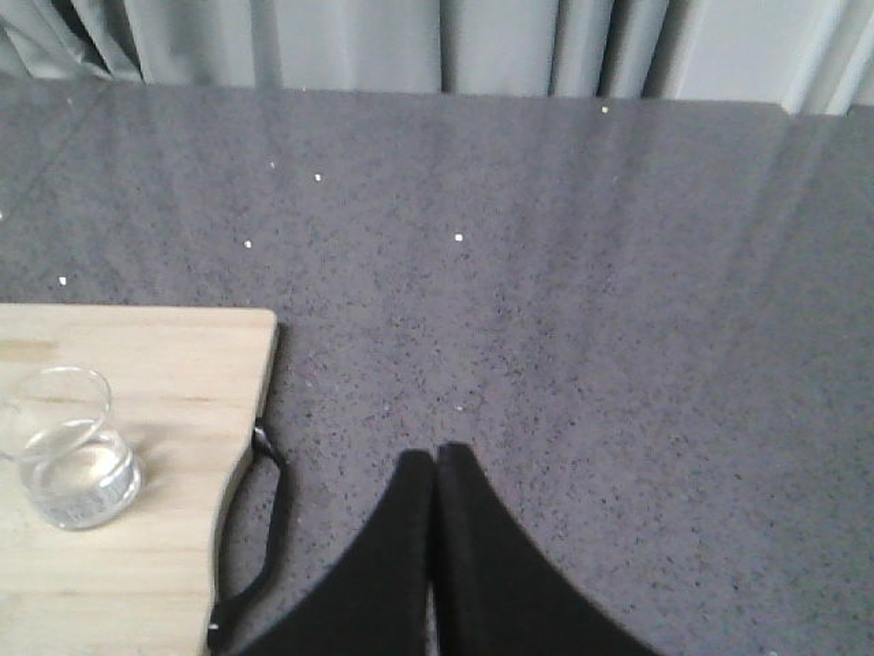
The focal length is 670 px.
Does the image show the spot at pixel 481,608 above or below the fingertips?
Below.
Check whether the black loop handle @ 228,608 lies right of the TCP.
No.
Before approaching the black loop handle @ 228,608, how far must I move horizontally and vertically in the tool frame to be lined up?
Left by 3.5 in; down by 5.7 in.
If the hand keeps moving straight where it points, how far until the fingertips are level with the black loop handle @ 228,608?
~4.9 in.
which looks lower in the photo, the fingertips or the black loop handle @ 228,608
The black loop handle @ 228,608.
